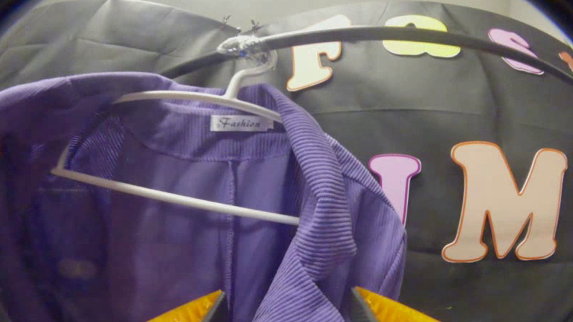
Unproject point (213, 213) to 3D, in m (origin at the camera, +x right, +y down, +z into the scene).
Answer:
(-0.055, 0.043, 0.162)

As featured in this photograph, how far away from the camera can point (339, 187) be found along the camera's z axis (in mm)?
154

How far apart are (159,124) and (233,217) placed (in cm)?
9.8

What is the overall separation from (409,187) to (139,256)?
49.7 cm

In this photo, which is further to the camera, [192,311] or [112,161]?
[112,161]

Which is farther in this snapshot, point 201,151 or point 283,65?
point 283,65

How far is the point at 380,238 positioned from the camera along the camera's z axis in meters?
0.201

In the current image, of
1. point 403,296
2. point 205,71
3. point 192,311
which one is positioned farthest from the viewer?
point 205,71

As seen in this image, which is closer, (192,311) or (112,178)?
(192,311)

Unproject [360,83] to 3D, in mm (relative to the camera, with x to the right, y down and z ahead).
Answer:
(201, -253, 589)

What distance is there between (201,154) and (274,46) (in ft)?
0.433

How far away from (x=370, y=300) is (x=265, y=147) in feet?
0.480

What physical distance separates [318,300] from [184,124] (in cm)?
16.9

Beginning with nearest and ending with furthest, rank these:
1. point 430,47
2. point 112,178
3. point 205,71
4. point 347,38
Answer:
1. point 112,178
2. point 347,38
3. point 430,47
4. point 205,71

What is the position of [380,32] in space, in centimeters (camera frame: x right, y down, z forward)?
(7.8, -13.1, 15.9)

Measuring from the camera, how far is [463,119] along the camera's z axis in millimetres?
404

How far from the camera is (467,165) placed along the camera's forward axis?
1.204 ft

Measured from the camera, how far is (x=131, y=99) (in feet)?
0.451

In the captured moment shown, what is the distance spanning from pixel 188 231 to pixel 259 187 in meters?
0.066

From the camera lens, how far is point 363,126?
54.0cm

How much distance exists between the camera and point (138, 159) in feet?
0.474

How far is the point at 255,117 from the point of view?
0.187 metres

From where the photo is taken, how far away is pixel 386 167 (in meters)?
0.486
